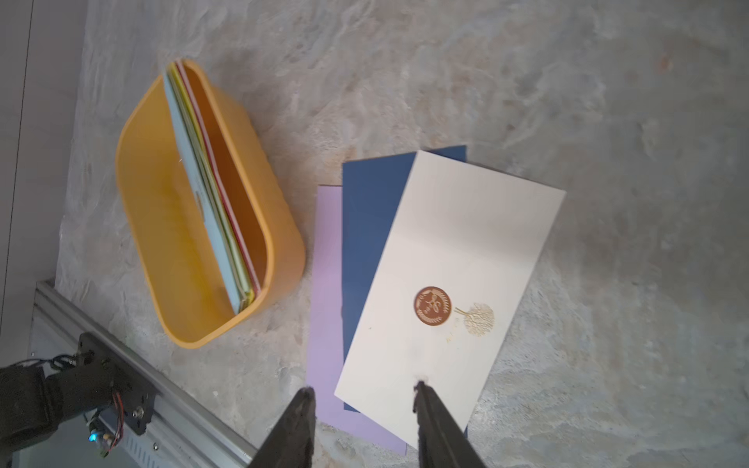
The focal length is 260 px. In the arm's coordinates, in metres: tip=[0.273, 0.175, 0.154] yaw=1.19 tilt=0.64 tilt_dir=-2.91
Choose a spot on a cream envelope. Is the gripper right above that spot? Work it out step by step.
Cream envelope: at (465, 243)
Going straight down, the gripper lands at: (430, 317)
Gap right in the image ~ 0.030 m
Gap up in the image ~ 0.059 m
Image right, in the arm's axes = (cos(yaw), sin(yaw)) = (cos(1.19), sin(1.19)) = (0.372, 0.928)
Image up, in the arm's axes = (-sin(yaw), cos(yaw)) = (-0.928, 0.372)
Move = gap right * image right + gap up * image up = 0.030 * (0.372, 0.928) + 0.059 * (-0.928, 0.372) = (-0.044, 0.050) m
Goal = tip + move = (0.273, 0.175) + (-0.044, 0.050) = (0.229, 0.225) m
Distance to move = sqrt((-0.044)**2 + 0.050**2) = 0.067 m
Lined up (within 0.02 m)? 0.067 >= 0.02, so no
